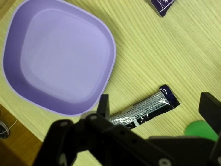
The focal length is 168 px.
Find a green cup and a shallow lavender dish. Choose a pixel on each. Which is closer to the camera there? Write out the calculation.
Green cup: at (200, 130), depth ≈ 27.7 cm
Shallow lavender dish: at (65, 55), depth ≈ 30.7 cm
Comparison: 27.7 < 30.7
Closer: green cup
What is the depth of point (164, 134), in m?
0.33
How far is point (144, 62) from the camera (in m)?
0.30
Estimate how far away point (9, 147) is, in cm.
125.8
